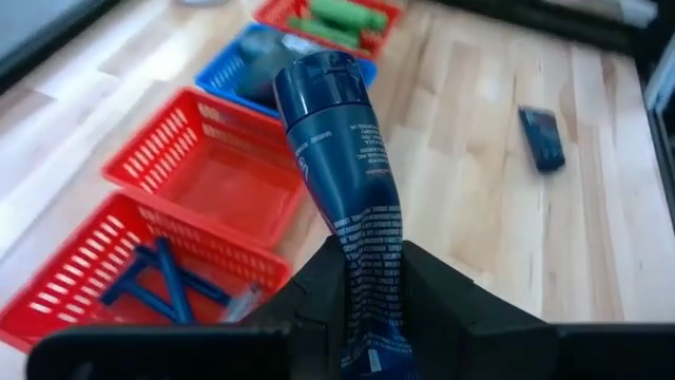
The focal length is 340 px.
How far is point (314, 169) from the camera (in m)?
0.092
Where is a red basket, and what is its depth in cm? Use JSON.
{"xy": [207, 158], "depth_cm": 34.5}
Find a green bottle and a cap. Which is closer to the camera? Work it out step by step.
Green bottle: at (345, 38), depth ~ 43.0 cm
Cap: at (320, 83), depth ~ 9.4 cm
Comparison: 9.4 < 43.0
Answer: cap
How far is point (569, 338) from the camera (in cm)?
3.6
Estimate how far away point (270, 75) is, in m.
0.292
